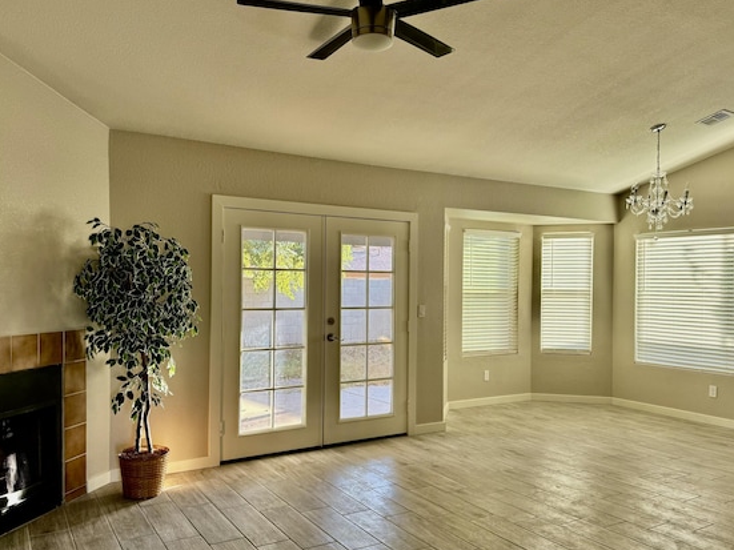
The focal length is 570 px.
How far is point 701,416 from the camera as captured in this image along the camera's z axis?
6.06 m

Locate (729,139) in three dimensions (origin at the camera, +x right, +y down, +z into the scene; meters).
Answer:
(3.51, -1.31, 5.67)

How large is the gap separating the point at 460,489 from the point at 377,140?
2.71 meters

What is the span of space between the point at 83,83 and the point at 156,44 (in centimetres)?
63

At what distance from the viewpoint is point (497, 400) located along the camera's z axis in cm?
685

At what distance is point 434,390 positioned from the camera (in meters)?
5.45

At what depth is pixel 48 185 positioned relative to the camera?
11.2 feet

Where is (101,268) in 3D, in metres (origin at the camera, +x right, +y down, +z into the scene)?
(-1.62, -0.04, 3.46)

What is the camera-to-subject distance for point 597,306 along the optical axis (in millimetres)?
6985

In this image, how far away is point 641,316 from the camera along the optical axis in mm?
6684

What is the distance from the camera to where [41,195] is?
3351mm

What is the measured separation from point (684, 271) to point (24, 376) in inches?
245

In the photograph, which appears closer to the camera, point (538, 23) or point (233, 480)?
point (538, 23)

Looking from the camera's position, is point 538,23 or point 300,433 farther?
point 300,433

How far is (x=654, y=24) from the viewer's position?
3431 mm

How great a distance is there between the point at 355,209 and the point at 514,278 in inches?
114

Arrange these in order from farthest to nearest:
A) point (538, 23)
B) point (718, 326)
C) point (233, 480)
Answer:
1. point (718, 326)
2. point (233, 480)
3. point (538, 23)

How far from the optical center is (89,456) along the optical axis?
12.4ft

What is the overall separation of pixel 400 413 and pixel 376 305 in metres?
1.04

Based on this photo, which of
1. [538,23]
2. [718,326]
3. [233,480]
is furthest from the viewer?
[718,326]

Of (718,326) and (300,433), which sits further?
(718,326)

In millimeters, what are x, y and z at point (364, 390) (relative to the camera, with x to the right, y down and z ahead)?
(-24, 1023, 5024)

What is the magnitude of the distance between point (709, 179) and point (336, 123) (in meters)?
4.23
